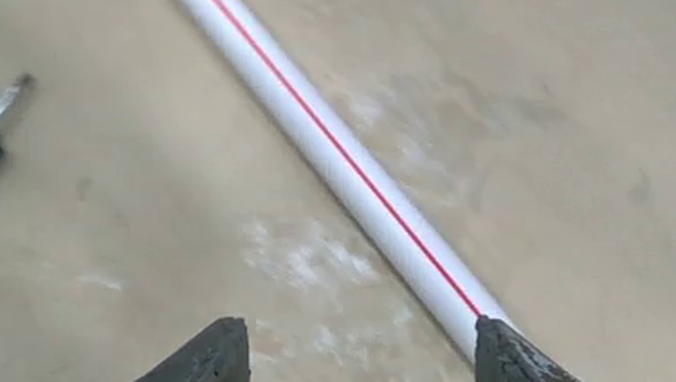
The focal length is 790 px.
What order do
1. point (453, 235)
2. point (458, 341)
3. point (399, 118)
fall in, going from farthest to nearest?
point (399, 118)
point (453, 235)
point (458, 341)

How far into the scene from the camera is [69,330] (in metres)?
0.362

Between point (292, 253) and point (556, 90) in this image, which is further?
point (556, 90)

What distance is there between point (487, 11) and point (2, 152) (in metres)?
0.258

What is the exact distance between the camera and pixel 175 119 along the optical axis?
0.401 m

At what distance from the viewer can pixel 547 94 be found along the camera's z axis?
39.6 cm

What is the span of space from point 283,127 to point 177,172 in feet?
0.188

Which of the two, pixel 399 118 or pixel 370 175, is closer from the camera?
pixel 370 175

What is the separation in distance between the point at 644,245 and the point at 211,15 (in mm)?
239

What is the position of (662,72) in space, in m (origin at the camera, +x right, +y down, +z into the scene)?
(0.168, -0.061, 0.397)

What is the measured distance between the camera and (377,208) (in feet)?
1.151

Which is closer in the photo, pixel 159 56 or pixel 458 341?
pixel 458 341

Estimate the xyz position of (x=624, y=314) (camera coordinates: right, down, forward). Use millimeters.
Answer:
(131, 56, 350)

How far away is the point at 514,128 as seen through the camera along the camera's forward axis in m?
0.389

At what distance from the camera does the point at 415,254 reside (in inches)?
13.46

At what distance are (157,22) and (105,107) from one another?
2.18 inches

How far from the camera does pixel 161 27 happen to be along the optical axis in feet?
1.388

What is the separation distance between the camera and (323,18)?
0.420 metres

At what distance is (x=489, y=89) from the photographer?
399mm

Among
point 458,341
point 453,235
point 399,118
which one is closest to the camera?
point 458,341

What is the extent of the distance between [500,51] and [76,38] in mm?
224

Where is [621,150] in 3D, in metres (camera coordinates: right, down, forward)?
(0.140, -0.020, 0.382)

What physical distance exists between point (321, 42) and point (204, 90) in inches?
2.60
